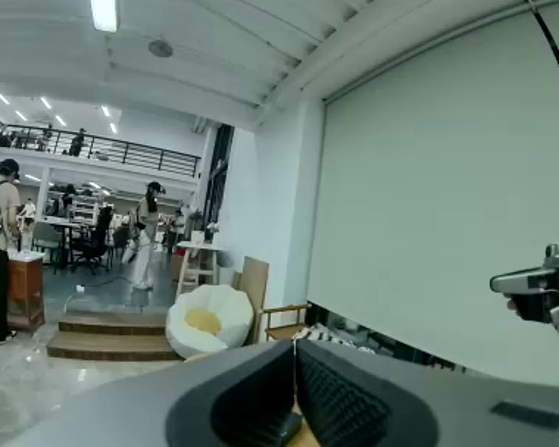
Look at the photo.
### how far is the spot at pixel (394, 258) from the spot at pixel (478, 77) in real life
About 1.13m.

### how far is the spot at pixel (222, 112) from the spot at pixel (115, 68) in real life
About 1.40m.

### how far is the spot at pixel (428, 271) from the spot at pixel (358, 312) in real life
About 0.56m.

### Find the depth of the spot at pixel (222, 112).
About 2.66m.

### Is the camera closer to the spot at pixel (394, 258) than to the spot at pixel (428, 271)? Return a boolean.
False

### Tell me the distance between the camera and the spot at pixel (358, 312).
About 1.36m.

